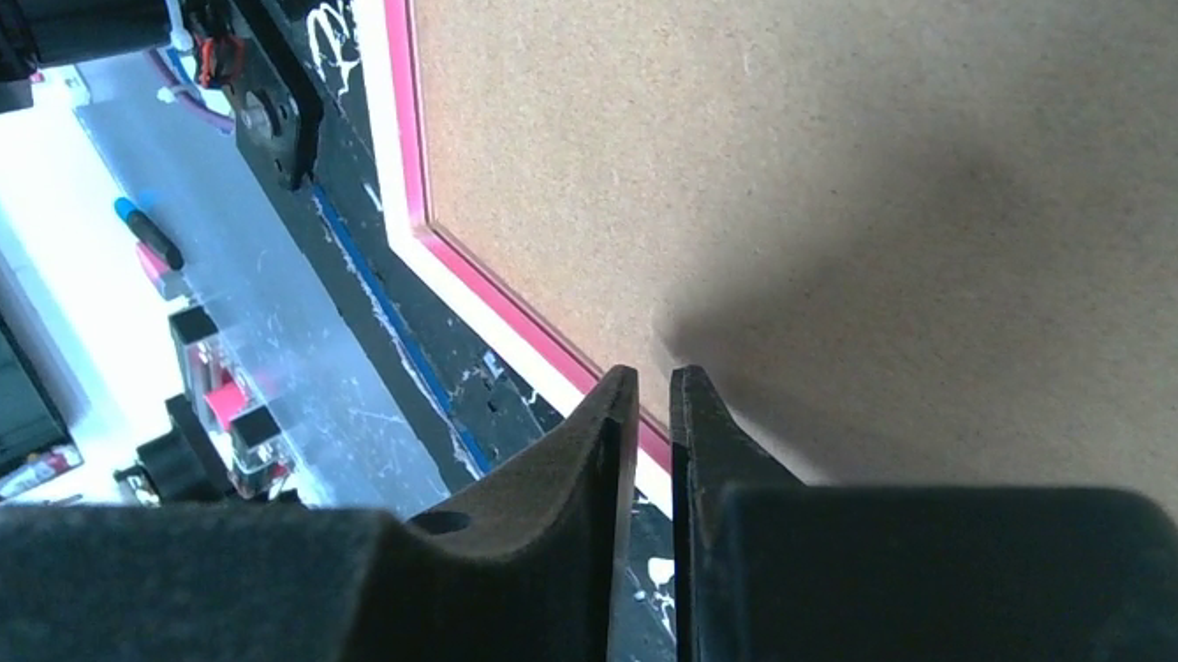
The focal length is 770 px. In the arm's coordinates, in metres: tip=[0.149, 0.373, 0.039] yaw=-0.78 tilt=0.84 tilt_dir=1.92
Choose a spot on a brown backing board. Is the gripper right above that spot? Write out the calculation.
Brown backing board: at (934, 139)
Where the gripper would land: (692, 354)
Error right in the image ≈ 0.045 m
Error up in the image ≈ 0.058 m
Image right, in the arm's axes = (cos(yaw), sin(yaw)) = (cos(-0.78), sin(-0.78)) = (0.711, -0.703)
Image up, in the arm's axes = (-sin(yaw), cos(yaw)) = (0.703, 0.711)
Move = error right × image right + error up × image up = 0.045 × (0.711, -0.703) + 0.058 × (0.703, 0.711) = (0.073, 0.010) m
New position = tip + move = (0.149, 0.373) + (0.073, 0.010) = (0.222, 0.383) m
Distance to move = √(0.073² + 0.010²) = 0.074 m
Lined up (within 0.02 m)? 0.074 ≥ 0.02, so no
